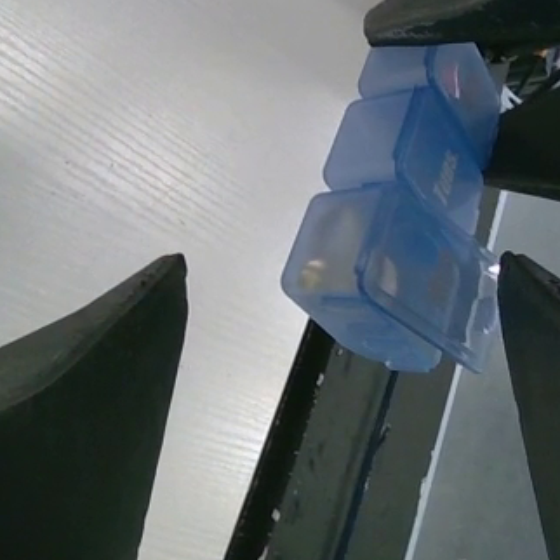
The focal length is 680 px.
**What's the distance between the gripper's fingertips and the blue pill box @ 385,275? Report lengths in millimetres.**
Approximately 15 mm.

